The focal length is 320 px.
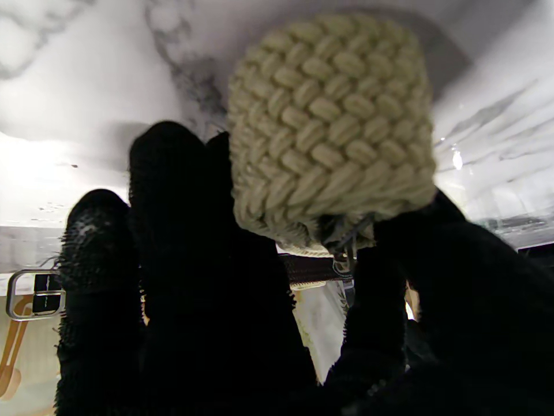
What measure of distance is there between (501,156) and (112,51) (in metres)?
0.163

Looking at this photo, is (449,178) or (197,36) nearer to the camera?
(197,36)

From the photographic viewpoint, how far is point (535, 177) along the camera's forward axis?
0.625 feet

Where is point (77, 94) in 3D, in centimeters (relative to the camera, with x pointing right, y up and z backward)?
(-4.6, 2.6, -7.1)

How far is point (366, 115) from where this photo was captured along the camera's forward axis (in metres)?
0.063

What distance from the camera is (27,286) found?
0.258 m

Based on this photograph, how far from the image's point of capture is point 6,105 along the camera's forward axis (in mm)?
70

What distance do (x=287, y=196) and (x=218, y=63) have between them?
0.033m

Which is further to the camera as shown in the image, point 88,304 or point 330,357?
point 330,357

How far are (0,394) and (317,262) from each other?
1.720 ft

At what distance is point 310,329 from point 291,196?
125.5cm

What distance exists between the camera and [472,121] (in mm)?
112

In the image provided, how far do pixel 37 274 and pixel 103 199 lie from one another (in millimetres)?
233

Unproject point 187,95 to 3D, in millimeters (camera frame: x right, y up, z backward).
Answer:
(-22, 28, -77)

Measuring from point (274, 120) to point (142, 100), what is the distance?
35mm

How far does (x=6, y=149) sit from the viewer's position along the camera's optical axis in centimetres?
8.7

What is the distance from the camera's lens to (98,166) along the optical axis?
0.337 ft

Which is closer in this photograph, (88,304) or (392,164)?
(392,164)

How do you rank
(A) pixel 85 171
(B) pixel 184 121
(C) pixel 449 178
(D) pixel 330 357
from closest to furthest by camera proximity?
1. (B) pixel 184 121
2. (A) pixel 85 171
3. (C) pixel 449 178
4. (D) pixel 330 357

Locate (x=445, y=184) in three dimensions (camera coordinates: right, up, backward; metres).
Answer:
(0.094, 0.013, -0.180)

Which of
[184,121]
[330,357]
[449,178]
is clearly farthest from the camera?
[330,357]

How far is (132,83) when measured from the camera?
70mm

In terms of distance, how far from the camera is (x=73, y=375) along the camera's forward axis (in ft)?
0.283
